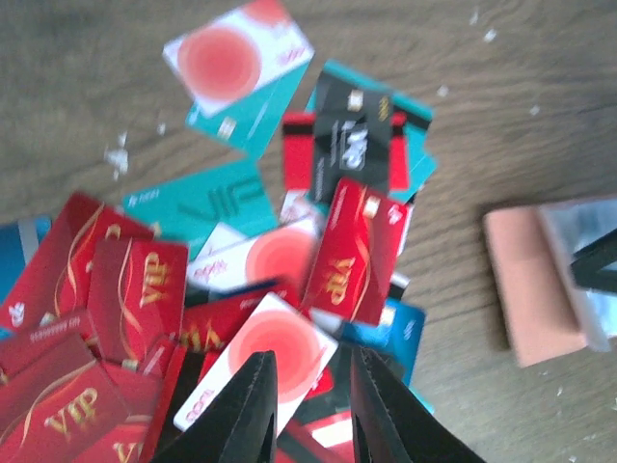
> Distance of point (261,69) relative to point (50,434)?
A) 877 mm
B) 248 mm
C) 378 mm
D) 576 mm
B) 248 mm
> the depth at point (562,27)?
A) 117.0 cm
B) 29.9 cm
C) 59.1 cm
B) 29.9 cm
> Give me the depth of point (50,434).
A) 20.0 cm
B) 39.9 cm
A) 20.0 cm
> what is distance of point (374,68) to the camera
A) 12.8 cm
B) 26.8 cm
B) 26.8 cm
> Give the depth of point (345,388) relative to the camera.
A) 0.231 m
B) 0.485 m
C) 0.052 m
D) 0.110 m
A) 0.231 m
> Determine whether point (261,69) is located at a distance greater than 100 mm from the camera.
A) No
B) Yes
B) Yes
